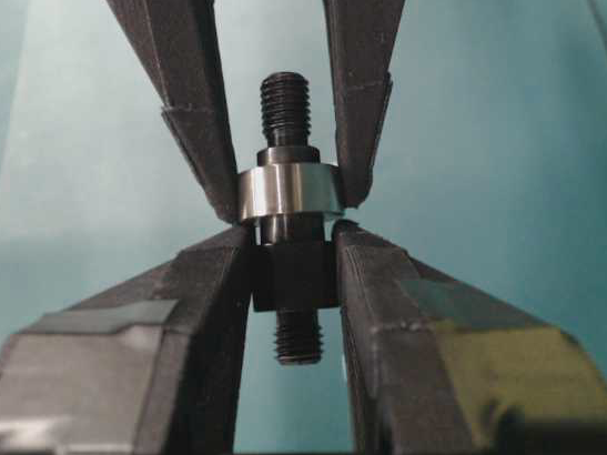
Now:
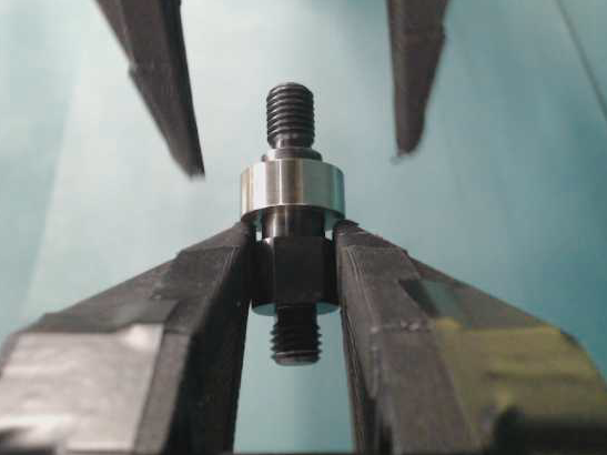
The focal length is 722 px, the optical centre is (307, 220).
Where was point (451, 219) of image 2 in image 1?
[441, 142]
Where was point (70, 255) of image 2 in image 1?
[43, 181]
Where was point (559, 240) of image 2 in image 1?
[553, 164]
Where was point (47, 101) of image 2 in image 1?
[9, 12]
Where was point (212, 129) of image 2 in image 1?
hidden
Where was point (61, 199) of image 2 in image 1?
[30, 120]
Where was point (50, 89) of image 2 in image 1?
out of view
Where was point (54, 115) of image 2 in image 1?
[18, 29]
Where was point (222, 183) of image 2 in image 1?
hidden
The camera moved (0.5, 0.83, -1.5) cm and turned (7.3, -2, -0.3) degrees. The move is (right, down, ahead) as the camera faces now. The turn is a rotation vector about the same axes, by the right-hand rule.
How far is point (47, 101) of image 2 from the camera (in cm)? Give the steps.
Same point in image 1: (9, 12)
Lens distortion: small
Without the rotation = (9, 12) rotated by (-7.3, 2, 0.3) degrees = (47, 109)
Shift in y = 109 - 101 = 8 px, too small to triangulate
Depth by eye ≈ 49.9 cm
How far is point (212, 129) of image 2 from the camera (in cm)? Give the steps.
Same point in image 1: hidden, so can't triangulate
Depth by eye ≈ 45.6 cm
